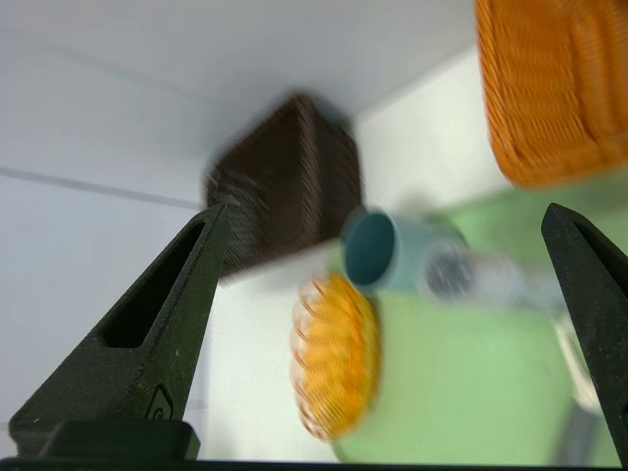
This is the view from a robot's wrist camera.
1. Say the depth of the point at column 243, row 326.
29.7 inches
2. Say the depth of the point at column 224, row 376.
30.8 inches
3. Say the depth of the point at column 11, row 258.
28.3 inches
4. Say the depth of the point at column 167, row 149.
26.4 inches
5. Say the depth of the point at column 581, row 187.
12.6 inches
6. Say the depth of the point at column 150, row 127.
23.8 inches
